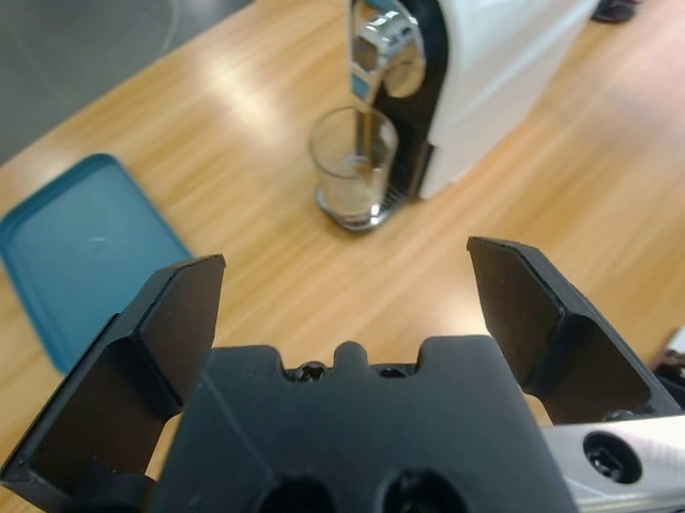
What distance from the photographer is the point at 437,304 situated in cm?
32.7

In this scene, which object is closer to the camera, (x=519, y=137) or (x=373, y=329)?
(x=373, y=329)

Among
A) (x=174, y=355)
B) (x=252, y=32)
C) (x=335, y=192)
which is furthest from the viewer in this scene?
(x=252, y=32)

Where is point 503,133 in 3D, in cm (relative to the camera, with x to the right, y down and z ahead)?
(17.6, -16.5, 36.2)

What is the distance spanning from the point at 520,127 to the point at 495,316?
0.380 m

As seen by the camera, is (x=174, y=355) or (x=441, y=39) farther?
(x=441, y=39)

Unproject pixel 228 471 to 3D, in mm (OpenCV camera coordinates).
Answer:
(-16, 26, 43)

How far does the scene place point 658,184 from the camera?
0.359 meters

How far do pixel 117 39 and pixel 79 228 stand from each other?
189.2 cm

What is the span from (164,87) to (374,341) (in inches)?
17.19

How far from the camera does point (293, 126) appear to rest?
39.9 centimetres

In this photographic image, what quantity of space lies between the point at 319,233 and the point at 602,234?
309mm

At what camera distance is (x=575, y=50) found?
1.387 ft

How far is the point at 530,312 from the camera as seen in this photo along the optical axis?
8.7cm

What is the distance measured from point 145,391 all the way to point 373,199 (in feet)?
0.828

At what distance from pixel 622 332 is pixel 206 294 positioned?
1.256 feet

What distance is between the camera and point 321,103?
40.9 cm

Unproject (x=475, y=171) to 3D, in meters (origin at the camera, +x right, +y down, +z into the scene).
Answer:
(0.148, -0.124, 0.372)

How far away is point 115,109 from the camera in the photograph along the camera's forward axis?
417 millimetres

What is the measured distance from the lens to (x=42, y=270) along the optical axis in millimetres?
349

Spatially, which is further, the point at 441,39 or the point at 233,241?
the point at 233,241

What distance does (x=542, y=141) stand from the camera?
381mm

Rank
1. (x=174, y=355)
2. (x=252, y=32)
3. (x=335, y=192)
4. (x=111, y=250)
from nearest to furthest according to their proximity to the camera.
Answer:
(x=174, y=355) → (x=335, y=192) → (x=111, y=250) → (x=252, y=32)
